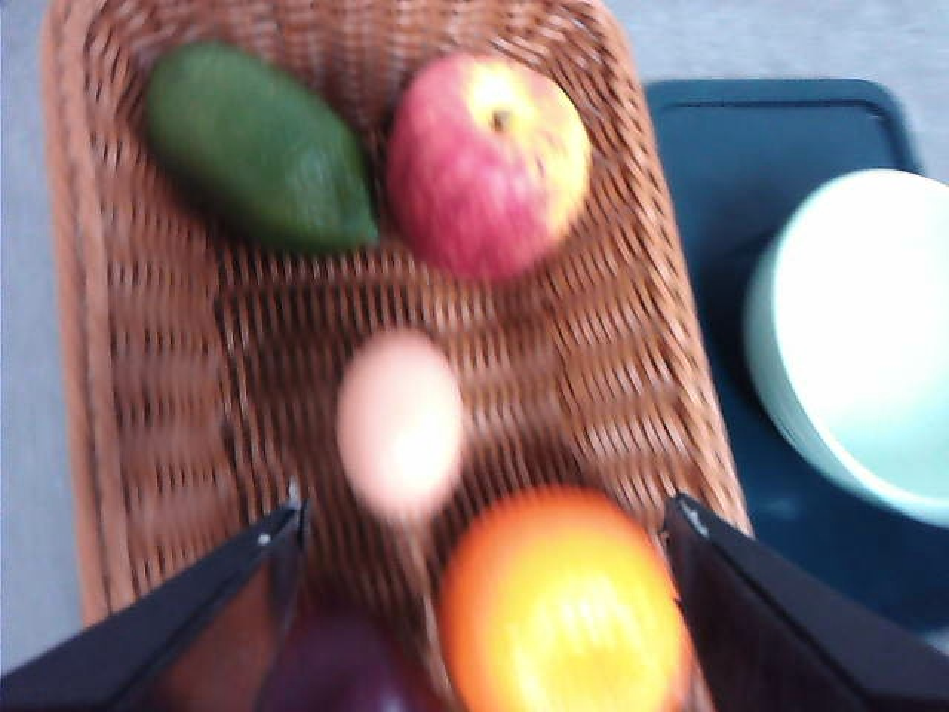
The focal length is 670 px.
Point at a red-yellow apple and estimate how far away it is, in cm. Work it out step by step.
Pixel: (488, 165)
Edge pixels: (452, 273), (521, 66)
Apparent span = √((521 - 452)² + (273 - 66)²) = 218 px
Actual span ≈ 7.4 cm
Depth = focal length × actual span / apparent span = 670 × 7.4 / 218 = 22.7 cm
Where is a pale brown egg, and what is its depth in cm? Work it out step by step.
Pixel: (398, 423)
Edge pixels: (337, 430), (464, 430)
Apparent span = 464 - 337 = 127 px
Actual span ≈ 4.3 cm
Depth = focal length × actual span / apparent span = 670 × 4.3 / 127 = 22.7 cm
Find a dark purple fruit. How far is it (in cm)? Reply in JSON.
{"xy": [334, 669], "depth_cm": 18.1}
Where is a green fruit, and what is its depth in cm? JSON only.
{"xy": [260, 149], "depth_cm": 21.2}
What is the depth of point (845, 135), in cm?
35.9
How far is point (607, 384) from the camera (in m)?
0.260
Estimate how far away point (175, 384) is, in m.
0.218
